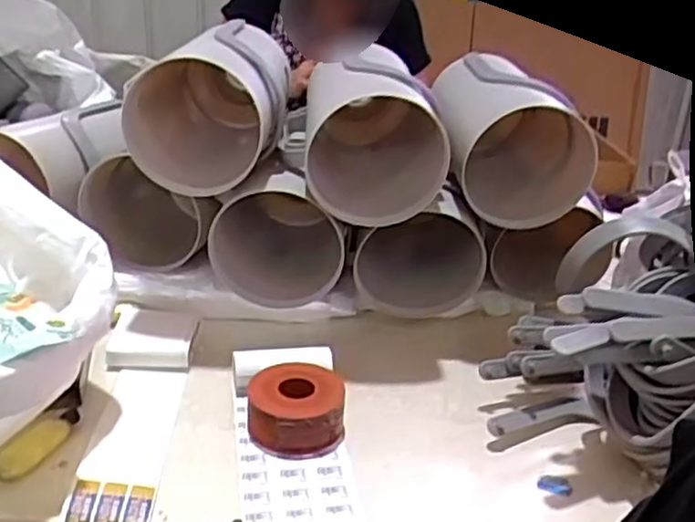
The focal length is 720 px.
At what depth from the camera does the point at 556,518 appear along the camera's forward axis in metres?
0.657

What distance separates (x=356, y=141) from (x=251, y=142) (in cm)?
14.7

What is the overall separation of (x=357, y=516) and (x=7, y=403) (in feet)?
1.024

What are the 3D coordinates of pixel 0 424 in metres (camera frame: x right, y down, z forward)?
(-0.287, 0.135, 0.597)

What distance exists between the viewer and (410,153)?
3.041 ft

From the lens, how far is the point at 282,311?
36.56 inches

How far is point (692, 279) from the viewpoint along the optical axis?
723mm

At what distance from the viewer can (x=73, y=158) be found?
103.8 centimetres

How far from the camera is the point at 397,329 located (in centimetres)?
96.3

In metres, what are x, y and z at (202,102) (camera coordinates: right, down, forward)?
(-0.202, -0.220, 1.003)

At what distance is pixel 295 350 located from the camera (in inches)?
32.03

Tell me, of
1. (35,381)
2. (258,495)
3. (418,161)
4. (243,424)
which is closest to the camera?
(35,381)

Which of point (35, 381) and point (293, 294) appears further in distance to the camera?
point (293, 294)

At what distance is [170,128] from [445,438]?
19.03 inches

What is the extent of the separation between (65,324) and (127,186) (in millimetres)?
383

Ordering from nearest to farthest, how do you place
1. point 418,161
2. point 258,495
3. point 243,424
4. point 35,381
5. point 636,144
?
1. point 35,381
2. point 258,495
3. point 243,424
4. point 418,161
5. point 636,144

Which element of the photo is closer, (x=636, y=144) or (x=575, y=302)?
(x=575, y=302)

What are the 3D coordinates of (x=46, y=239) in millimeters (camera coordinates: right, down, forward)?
(-311, -22, 748)

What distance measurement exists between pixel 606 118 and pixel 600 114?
33 mm

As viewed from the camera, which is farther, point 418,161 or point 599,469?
point 418,161

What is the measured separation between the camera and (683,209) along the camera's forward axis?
781mm

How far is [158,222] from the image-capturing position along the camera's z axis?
1.106 m

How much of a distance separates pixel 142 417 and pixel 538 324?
44.4cm
